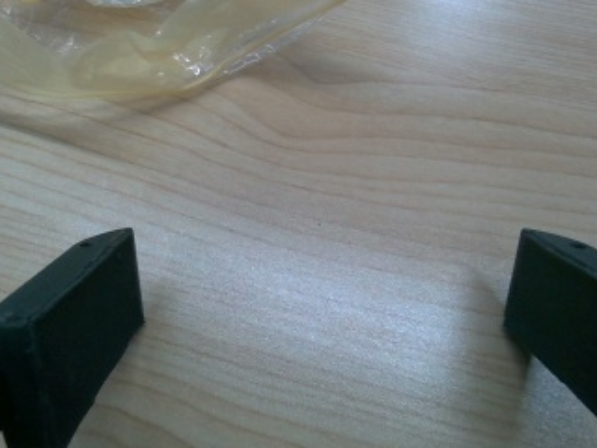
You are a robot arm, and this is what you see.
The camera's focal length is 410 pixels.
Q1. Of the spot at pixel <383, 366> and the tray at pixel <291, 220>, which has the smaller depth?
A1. I don't see any tray in this image.

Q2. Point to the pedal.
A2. I don't see the pedal anywhere in the frame.

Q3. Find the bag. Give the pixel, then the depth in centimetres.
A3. <116, 43>, 14.0 centimeters

